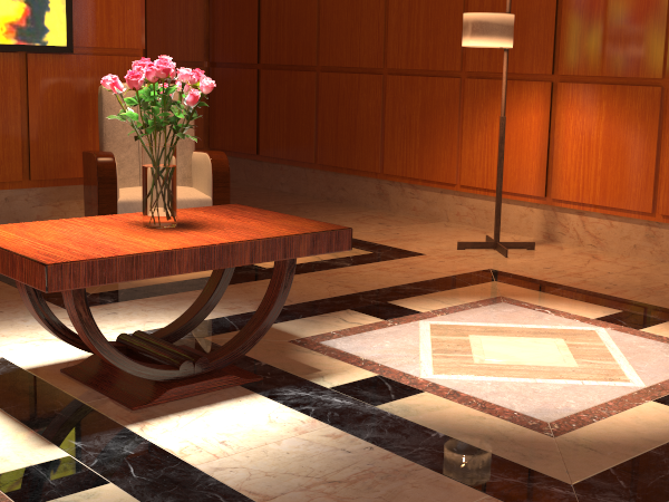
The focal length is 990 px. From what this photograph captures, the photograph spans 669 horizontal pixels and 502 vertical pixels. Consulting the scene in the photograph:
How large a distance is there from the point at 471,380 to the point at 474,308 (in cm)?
110

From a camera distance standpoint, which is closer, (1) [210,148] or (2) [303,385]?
(2) [303,385]

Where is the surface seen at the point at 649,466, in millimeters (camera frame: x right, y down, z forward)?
(913, 625, 2835)

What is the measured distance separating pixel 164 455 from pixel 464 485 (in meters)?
0.86

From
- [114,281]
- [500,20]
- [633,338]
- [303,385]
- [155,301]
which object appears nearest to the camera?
[114,281]

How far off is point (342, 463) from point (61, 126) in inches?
154

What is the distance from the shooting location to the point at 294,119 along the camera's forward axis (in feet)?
27.4

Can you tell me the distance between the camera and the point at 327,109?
8020mm

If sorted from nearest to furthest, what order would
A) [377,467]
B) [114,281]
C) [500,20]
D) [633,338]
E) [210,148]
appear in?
1. [377,467]
2. [114,281]
3. [633,338]
4. [500,20]
5. [210,148]

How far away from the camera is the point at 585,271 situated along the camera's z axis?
18.2ft

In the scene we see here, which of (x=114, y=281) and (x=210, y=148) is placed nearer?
(x=114, y=281)

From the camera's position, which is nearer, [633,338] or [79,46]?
[633,338]

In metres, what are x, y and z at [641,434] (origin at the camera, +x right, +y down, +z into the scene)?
(0.97, 0.58, 3.09)

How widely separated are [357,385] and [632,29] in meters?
3.38

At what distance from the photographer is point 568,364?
12.5ft

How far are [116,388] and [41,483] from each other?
74 centimetres

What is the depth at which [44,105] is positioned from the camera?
5.99 m

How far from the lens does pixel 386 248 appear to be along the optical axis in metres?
6.12

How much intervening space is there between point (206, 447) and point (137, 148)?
10.5 feet

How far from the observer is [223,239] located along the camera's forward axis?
3.31 m

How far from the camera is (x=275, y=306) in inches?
142

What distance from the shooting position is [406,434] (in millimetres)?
3057

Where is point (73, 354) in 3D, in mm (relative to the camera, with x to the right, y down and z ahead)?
(-993, 392, 3823)
